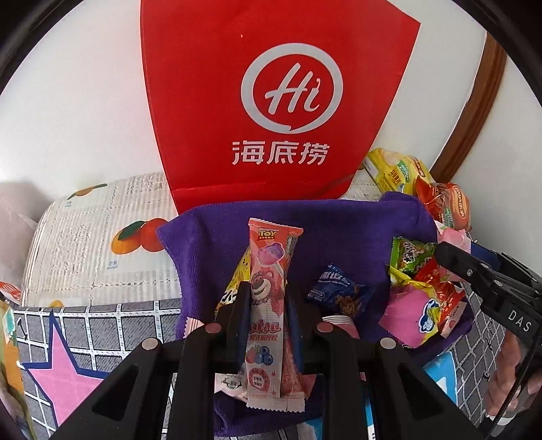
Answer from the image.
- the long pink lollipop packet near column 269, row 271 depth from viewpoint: 0.12 metres.
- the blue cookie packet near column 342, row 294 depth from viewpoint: 0.19 metres.
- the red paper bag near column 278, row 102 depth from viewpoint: 0.14 metres.
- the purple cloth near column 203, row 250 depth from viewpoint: 0.18 metres.
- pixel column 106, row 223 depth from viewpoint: 0.22 metres.
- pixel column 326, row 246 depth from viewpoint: 0.23 metres.
